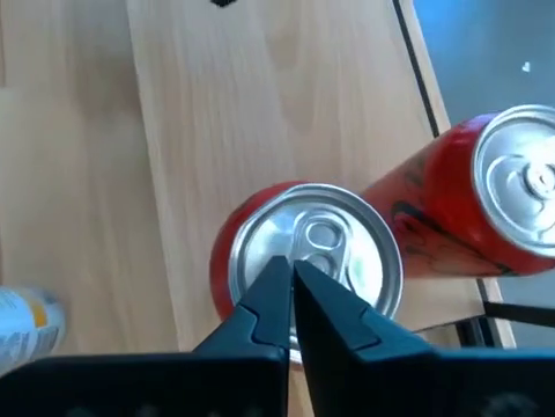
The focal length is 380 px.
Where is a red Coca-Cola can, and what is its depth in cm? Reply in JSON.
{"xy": [496, 204], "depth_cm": 12.3}
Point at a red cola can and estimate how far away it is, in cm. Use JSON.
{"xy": [309, 221], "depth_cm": 11.1}
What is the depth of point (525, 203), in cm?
12.4
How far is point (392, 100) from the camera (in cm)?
26.5
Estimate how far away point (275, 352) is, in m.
0.056
